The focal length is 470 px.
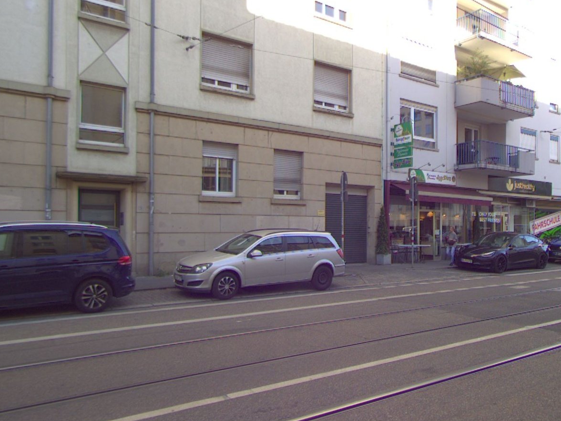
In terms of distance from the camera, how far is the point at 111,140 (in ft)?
44.8

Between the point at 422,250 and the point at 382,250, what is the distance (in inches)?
185

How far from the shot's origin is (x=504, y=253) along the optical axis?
1631 cm

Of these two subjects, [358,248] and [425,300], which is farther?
[358,248]

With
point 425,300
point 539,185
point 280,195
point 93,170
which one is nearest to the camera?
point 425,300

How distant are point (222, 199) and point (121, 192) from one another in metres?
2.92

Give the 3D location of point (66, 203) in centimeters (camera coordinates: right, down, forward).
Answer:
(-546, -16, 1289)

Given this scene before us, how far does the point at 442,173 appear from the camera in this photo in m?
20.4

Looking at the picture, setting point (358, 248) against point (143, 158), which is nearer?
point (143, 158)

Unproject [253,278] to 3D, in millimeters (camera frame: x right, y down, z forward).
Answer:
(-610, 1556, 11251)

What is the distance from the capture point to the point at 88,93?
1867cm

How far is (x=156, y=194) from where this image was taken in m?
14.0

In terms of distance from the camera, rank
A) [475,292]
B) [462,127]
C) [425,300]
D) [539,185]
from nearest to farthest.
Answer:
1. [425,300]
2. [475,292]
3. [462,127]
4. [539,185]

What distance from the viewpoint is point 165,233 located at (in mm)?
14150

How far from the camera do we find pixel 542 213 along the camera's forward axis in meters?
27.3

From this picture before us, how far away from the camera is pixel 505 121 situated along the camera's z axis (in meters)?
23.1

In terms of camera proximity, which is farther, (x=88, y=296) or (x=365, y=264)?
(x=365, y=264)

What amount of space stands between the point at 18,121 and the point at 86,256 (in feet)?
16.5

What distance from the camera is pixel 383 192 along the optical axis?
728 inches

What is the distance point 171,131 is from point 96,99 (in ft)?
20.1

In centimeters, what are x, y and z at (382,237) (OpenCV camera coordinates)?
(402, 101, 1810)

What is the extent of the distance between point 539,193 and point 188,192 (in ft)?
65.0

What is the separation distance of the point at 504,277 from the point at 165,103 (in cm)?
1108
